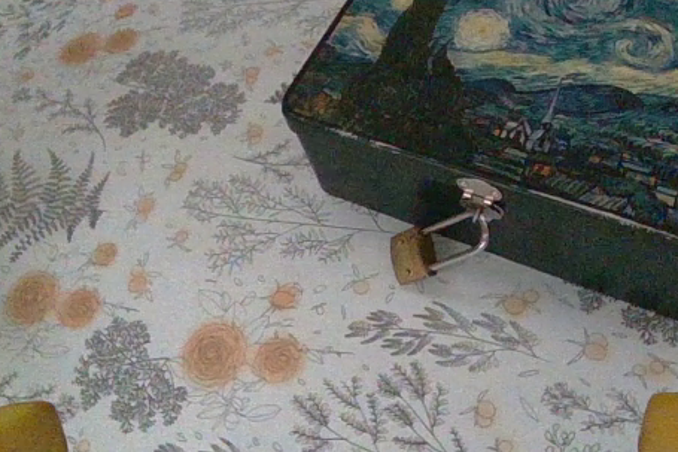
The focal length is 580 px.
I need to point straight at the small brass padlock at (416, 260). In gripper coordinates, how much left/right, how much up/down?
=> Right: 4.1 centimeters, then down: 9.5 centimeters
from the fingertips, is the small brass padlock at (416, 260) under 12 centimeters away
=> No
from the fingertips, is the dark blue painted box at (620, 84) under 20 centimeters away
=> No
